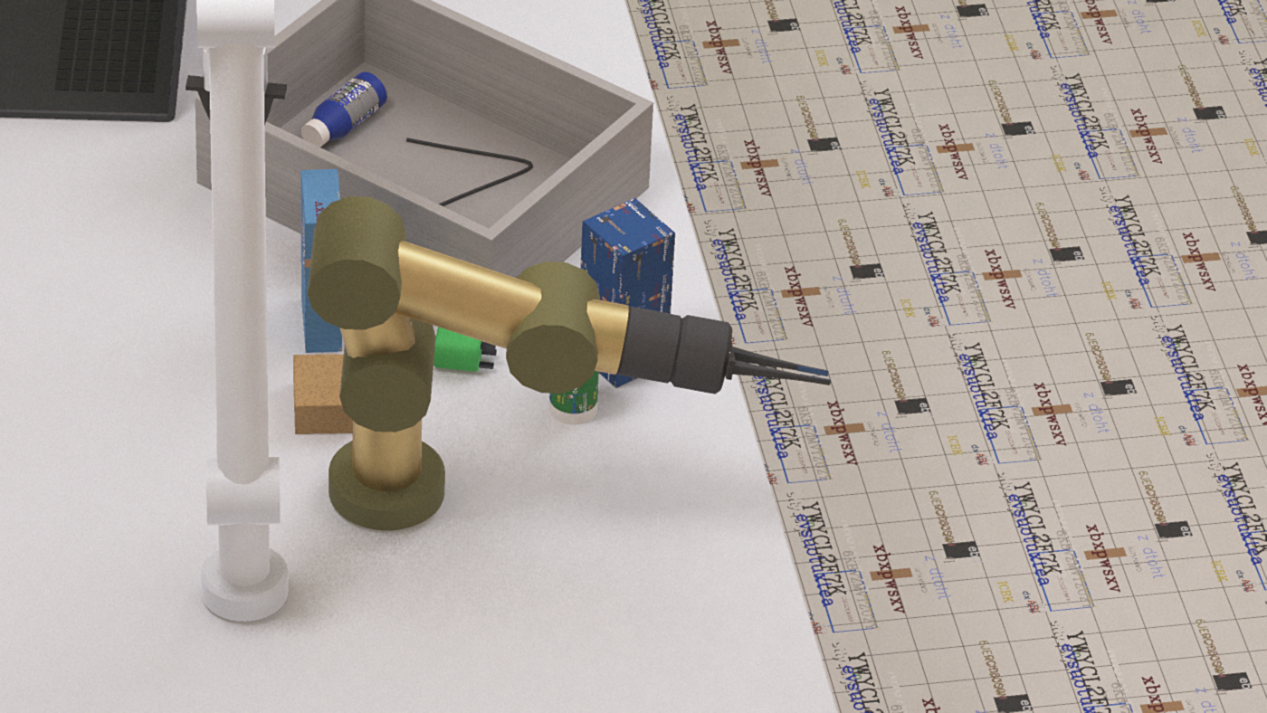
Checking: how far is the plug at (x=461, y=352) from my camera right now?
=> 5.17 metres or so.
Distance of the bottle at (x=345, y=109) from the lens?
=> Its depth is about 5.45 metres.
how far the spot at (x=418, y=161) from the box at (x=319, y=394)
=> ~0.45 metres
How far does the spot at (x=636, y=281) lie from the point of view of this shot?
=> Depth: 5.10 metres.
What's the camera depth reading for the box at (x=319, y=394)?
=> I'd say 5.09 metres.
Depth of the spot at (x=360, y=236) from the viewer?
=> I'd estimate 4.80 metres.
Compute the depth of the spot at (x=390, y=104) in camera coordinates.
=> I'd estimate 5.53 metres.
